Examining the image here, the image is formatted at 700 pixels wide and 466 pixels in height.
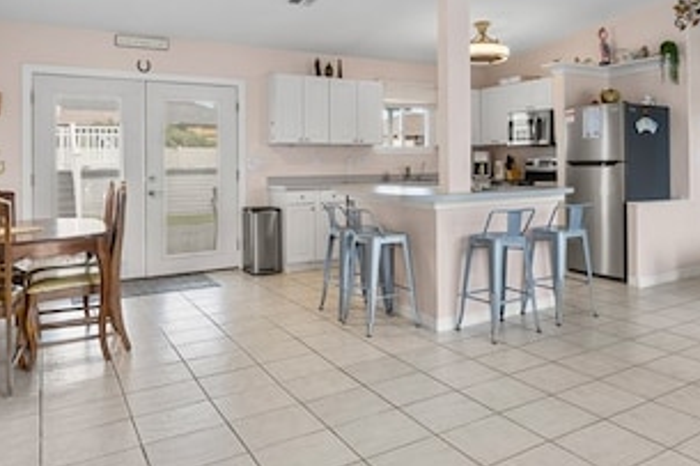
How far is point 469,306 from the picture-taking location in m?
4.29

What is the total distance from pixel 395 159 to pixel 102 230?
4245 mm

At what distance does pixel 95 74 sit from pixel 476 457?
528 centimetres

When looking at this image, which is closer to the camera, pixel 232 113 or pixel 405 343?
pixel 405 343

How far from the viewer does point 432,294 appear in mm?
4141

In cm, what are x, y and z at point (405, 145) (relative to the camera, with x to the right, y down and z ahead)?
(77, -117, 764)

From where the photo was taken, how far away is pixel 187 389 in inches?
137

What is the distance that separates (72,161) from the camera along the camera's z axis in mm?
6180

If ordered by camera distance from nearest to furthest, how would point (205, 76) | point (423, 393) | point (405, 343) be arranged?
point (423, 393), point (405, 343), point (205, 76)

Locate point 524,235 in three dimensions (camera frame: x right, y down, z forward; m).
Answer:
(1.21, 0.01, 3.90)

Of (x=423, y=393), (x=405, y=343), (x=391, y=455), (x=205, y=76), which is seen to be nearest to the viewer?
(x=391, y=455)

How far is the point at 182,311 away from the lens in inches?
203

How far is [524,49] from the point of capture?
7133mm

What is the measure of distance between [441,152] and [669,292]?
245 centimetres

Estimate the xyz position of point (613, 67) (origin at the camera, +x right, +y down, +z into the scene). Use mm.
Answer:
(2813, -1751, 5671)

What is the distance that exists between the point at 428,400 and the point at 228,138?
4.46 meters

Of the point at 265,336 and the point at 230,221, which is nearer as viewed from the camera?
the point at 265,336

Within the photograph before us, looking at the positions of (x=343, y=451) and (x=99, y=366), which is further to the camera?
(x=99, y=366)

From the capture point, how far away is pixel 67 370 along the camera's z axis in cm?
393

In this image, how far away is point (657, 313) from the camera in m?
4.20

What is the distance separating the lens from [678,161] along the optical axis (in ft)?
17.4

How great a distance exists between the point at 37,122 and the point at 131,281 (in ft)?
5.61

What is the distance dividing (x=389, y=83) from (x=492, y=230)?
368cm
